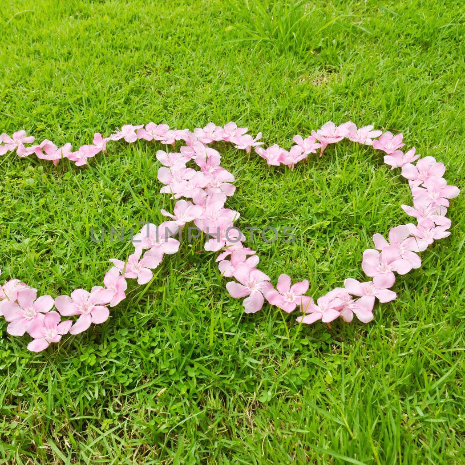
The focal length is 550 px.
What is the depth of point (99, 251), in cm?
51.0
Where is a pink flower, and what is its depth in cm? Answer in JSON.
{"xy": [86, 307], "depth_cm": 44.7}
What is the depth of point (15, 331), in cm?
43.5
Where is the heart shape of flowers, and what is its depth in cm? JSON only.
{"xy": [200, 212], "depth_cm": 49.4}
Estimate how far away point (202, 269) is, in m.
0.49
